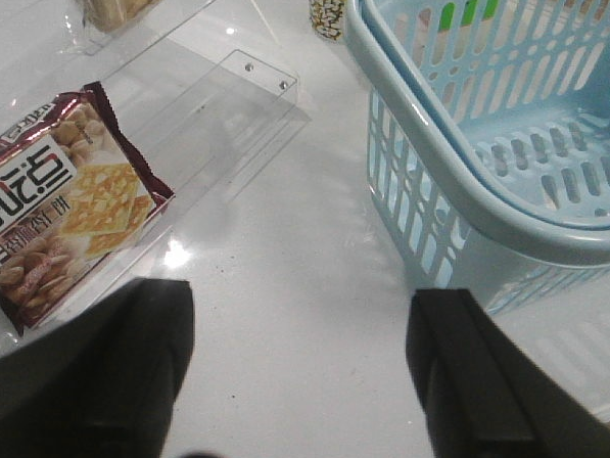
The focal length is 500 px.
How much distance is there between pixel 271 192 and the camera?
452mm

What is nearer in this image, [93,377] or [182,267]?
[93,377]

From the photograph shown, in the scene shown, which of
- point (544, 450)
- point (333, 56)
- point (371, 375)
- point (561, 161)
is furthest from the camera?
point (333, 56)

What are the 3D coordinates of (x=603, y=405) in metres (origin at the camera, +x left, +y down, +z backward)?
(-0.208, 0.122, -0.357)

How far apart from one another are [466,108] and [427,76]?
0.073 metres

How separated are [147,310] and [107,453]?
0.030 m

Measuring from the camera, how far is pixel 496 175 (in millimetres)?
454

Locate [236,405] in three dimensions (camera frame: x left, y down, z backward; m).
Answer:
(0.047, 0.122, -0.356)

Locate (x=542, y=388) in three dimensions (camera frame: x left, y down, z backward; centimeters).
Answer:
(-3.7, 2.5, -8.0)

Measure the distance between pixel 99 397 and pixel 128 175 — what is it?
320 mm

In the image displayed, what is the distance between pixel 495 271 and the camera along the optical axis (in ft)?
0.981

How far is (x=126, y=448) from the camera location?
0.248 ft

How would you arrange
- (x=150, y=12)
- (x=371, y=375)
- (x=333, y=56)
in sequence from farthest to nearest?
(x=333, y=56) > (x=150, y=12) > (x=371, y=375)

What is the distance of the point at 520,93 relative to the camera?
1.519 feet

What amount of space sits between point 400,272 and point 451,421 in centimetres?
33.4

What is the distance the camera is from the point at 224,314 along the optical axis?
0.391 metres

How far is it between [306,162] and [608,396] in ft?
0.983

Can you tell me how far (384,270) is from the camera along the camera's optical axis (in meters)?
0.412

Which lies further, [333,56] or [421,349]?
[333,56]

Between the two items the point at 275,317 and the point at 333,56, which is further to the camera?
the point at 333,56

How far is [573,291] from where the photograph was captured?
401 millimetres

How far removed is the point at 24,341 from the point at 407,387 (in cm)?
27.5

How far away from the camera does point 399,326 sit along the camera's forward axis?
1.268 feet
